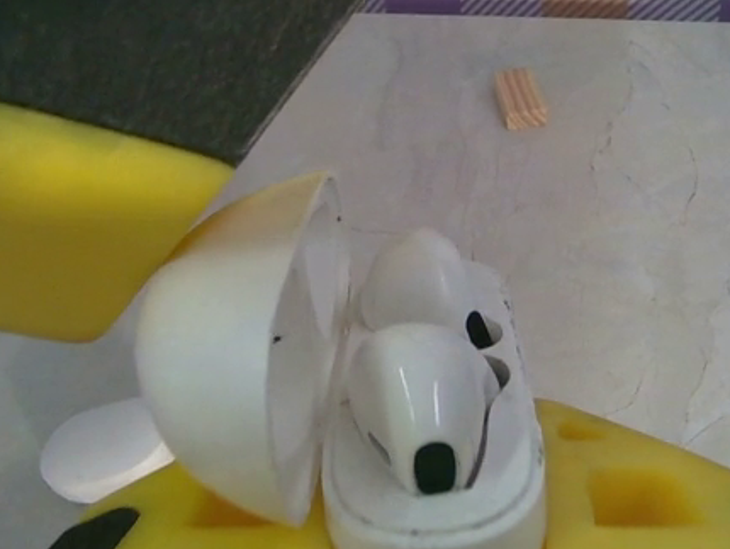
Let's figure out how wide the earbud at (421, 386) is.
1.2 centimetres, roughly.
